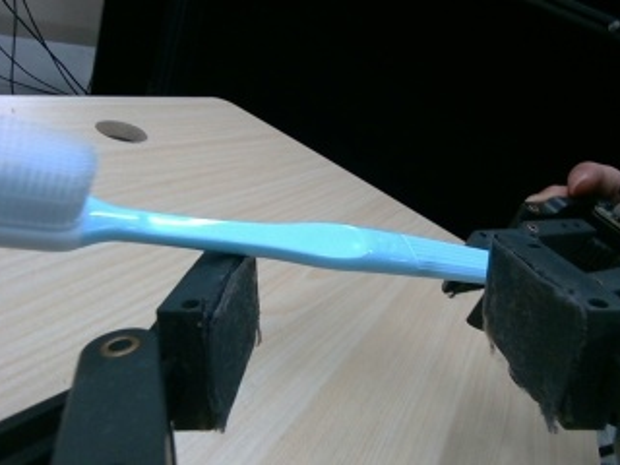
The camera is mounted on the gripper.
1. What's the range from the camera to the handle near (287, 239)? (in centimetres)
The camera is 9.4 centimetres from the handle near (287, 239).
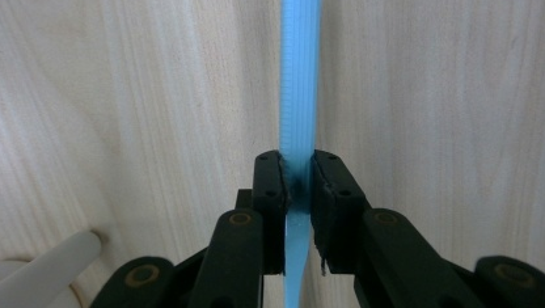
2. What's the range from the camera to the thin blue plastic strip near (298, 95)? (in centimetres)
The camera is 8.0 centimetres from the thin blue plastic strip near (298, 95).
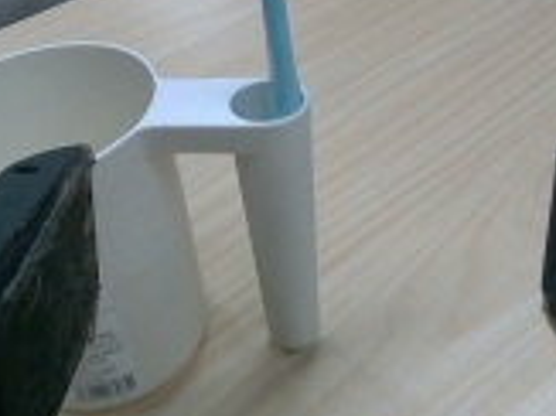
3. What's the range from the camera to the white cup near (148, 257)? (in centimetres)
The camera is 20.3 centimetres from the white cup near (148, 257).
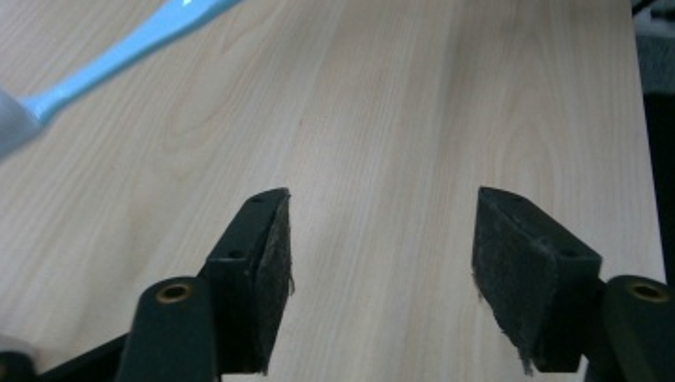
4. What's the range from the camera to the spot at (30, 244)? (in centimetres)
The camera is 20.9 centimetres from the spot at (30, 244).
